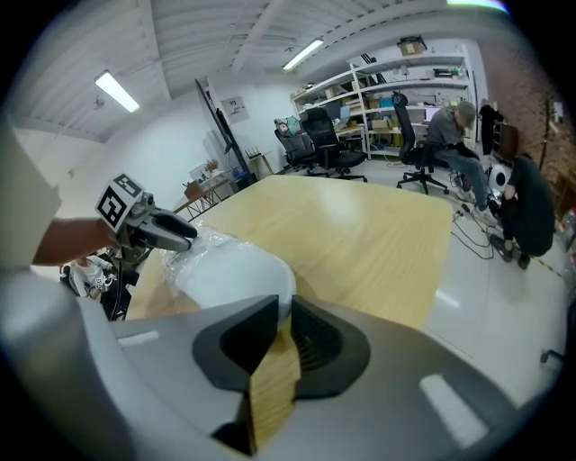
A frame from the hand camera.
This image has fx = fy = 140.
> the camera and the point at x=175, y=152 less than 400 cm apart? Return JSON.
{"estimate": true}
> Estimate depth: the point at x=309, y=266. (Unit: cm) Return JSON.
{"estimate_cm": 15.8}
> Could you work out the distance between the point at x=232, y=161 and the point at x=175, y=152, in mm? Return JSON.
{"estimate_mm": 1416}
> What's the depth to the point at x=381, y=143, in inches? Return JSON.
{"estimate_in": 95.0}
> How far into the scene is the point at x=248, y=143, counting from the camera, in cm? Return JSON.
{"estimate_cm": 273.8}
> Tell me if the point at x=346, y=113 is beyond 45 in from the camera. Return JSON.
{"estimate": true}
